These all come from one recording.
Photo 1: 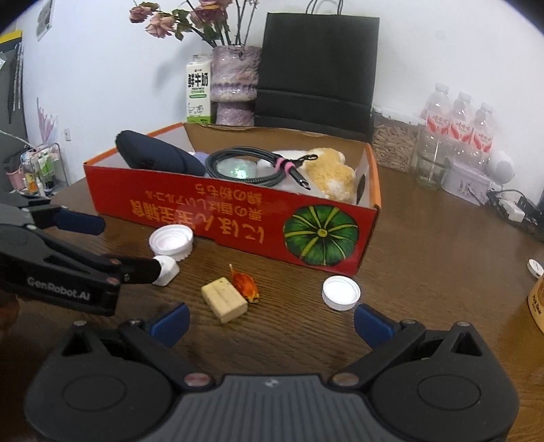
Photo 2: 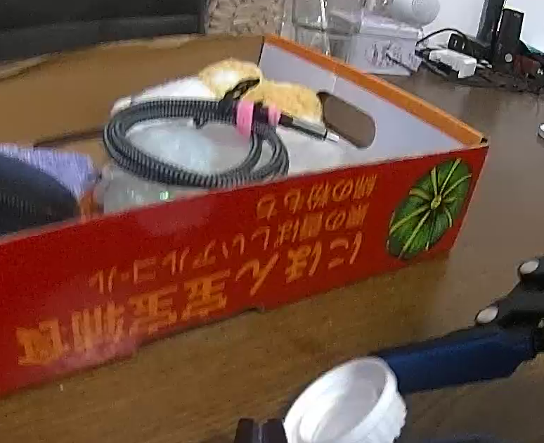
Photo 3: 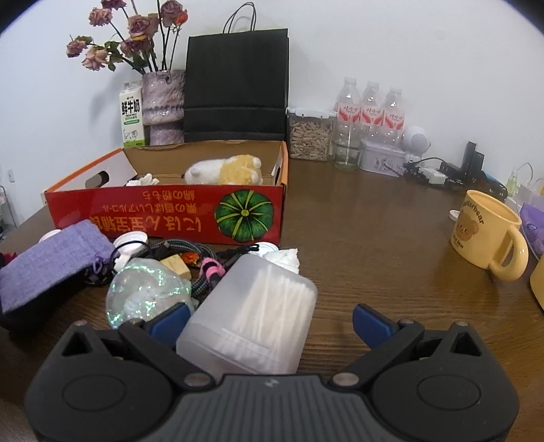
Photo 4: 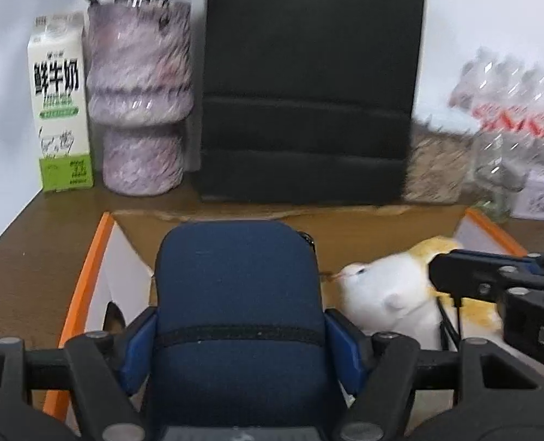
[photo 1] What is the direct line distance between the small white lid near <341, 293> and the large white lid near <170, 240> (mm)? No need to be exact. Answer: 151mm
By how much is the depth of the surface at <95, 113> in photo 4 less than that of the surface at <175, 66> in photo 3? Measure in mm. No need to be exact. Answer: 121mm
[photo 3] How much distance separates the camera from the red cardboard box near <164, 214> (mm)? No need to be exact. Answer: 255mm
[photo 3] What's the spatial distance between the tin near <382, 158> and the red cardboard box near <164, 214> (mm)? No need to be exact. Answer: 492mm
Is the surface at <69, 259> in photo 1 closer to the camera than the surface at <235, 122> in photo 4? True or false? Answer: True
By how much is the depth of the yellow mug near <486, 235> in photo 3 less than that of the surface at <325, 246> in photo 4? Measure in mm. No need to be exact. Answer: 123mm
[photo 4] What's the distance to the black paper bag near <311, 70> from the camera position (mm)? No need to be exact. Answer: 443mm
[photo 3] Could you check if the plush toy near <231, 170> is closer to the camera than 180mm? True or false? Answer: False
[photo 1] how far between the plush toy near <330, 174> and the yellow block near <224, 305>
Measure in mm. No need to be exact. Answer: 193mm
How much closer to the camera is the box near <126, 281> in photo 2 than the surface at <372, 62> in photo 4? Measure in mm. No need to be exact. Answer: 263mm
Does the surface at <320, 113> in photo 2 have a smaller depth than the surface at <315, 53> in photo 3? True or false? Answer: True
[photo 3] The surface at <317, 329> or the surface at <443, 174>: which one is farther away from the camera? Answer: The surface at <443, 174>
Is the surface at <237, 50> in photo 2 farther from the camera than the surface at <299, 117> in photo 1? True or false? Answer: False
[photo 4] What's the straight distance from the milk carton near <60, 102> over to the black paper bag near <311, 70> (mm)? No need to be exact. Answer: 309mm
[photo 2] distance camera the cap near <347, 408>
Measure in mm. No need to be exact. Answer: 160mm
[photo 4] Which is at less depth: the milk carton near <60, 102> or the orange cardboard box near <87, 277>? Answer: The orange cardboard box
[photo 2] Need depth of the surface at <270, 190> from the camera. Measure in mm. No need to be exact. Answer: 188mm
